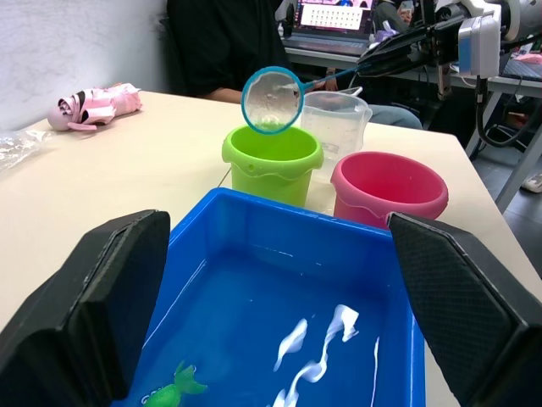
The point at (400, 188) or the point at (352, 303), farther from camera? Use a full sentence. -> When the point at (400, 188) and the point at (352, 303) are compared by camera distance, the farther is the point at (400, 188).
Guess how far the point at (471, 303) is from the lens. A rough figure will do. Tell me briefly. -> The point at (471, 303) sits 64 mm from the camera.
Are the camera and the point at (466, 44) more than 130 mm apart? Write 1 for yes and 0 for no. -> 1
Give me the range from the camera to the point at (432, 225). A rough figure will do. Use a full sentence. -> Relative to the camera, the point at (432, 225) sits at a depth of 80 mm.
